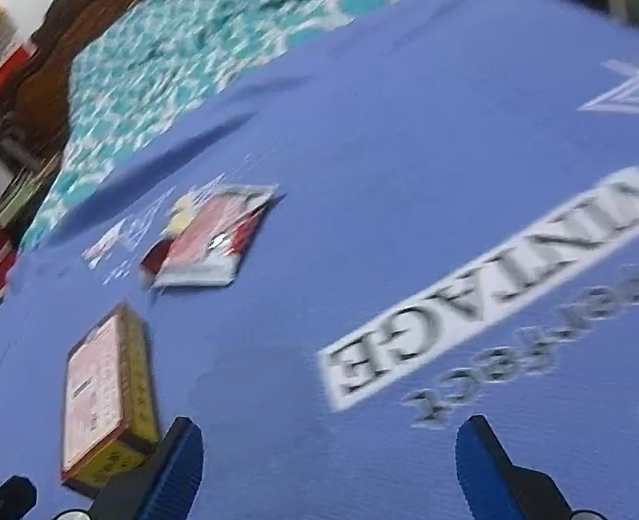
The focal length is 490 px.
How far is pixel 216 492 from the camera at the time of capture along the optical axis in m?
0.197

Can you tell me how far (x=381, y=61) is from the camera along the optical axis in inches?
17.14

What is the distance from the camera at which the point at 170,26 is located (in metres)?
1.656

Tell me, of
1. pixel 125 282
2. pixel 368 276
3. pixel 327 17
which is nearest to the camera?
pixel 368 276

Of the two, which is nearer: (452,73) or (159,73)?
(452,73)

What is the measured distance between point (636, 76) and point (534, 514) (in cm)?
27.5

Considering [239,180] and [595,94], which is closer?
[595,94]

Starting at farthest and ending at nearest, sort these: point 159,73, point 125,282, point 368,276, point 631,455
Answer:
point 159,73 → point 125,282 → point 368,276 → point 631,455

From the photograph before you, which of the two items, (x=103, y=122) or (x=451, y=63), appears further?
(x=103, y=122)

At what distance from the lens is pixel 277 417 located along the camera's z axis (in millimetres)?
209

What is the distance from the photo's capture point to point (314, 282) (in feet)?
0.857

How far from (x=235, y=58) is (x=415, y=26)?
518mm

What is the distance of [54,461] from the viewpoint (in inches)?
11.01

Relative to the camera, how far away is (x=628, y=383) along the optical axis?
0.452 ft

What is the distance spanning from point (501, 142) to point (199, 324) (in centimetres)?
20.6

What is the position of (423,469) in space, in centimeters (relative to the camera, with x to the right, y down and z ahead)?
(3.6, 7.2, 15.8)

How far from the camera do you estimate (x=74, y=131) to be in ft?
3.889

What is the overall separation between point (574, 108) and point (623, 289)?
0.135 metres

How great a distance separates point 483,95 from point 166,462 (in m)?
0.296

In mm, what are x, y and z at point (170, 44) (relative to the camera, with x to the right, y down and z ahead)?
(-494, -727, 1491)

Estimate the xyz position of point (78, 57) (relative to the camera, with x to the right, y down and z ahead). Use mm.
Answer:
(-1067, -925, 1890)

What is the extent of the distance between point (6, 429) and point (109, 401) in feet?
0.695

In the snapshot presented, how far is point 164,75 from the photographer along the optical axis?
4.149 feet
